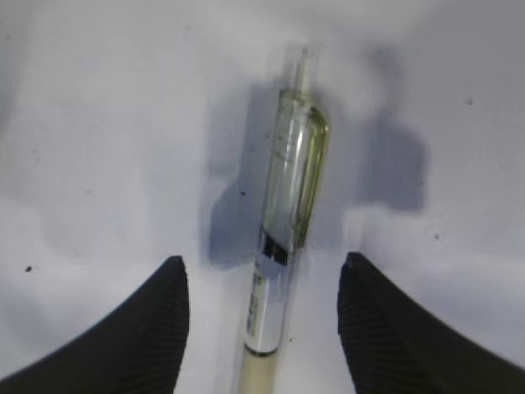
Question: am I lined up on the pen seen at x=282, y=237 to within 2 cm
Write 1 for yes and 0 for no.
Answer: 1

